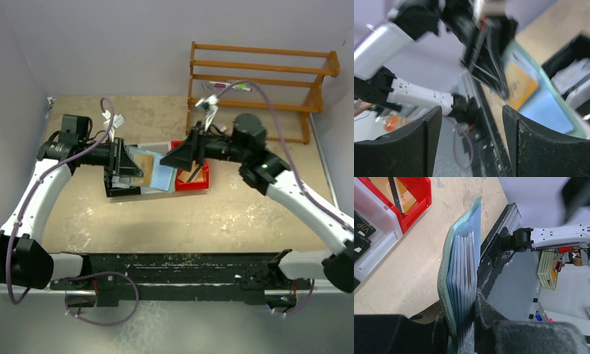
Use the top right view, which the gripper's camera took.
[request] How far is the orange-yellow card seen at 520,87 from me, looking through this camera (m)? Round it. Number only.
[reply] 0.22
[request] Please tell me the depth of point 426,101 as seen from the camera. Give it in m. Round it. Number only.
[reply] 0.47
[request] Camera-wise, the light blue card seen at 546,112 or point 485,88, which is closer?
[reply] light blue card seen at 546,112
[request] Depth reading at point 501,130 (m)? Round it. Number only.
[reply] 0.52
